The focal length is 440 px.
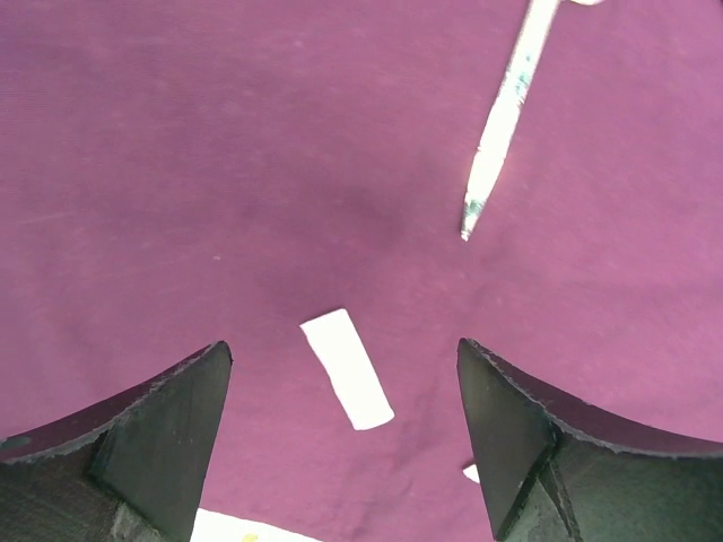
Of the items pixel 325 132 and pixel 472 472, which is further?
pixel 472 472

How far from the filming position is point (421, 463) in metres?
0.250

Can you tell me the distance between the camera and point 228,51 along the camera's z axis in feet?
0.592

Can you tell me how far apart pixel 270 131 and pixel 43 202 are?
0.105m

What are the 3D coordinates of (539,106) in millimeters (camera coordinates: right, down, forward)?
(77, -76, 197)

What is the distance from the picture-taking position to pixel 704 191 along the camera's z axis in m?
0.215

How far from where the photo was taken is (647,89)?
0.198 m

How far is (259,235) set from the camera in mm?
204

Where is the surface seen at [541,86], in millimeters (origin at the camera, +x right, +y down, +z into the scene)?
(77, -84, 194)

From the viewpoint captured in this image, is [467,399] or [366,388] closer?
[467,399]

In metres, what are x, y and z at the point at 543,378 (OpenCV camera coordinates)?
(0.096, 0.057, 0.240)

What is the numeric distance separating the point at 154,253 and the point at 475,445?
0.162 metres

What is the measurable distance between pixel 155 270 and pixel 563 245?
0.197 meters

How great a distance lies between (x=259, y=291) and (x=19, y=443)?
0.465 feet

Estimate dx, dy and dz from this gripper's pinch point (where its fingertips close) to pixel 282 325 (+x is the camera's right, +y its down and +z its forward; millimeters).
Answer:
(-34, 1, 70)

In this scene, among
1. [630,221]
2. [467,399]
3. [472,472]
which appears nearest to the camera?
[467,399]

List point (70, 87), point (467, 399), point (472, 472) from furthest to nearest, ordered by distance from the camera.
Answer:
point (472, 472) → point (70, 87) → point (467, 399)

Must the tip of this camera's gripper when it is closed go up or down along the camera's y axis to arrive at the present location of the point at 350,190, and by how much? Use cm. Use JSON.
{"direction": "up", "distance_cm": 6.3}

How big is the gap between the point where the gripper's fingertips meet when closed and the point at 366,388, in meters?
0.092

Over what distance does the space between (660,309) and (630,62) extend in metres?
0.126

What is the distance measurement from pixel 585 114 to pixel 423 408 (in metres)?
0.166

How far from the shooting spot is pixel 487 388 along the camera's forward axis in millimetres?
115

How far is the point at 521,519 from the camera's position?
92 mm

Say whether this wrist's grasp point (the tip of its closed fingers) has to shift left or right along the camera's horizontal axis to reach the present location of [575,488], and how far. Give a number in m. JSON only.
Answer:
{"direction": "right", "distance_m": 0.041}

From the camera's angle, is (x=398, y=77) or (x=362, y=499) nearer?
(x=398, y=77)

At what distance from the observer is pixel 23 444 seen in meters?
0.071

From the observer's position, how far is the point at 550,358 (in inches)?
9.29
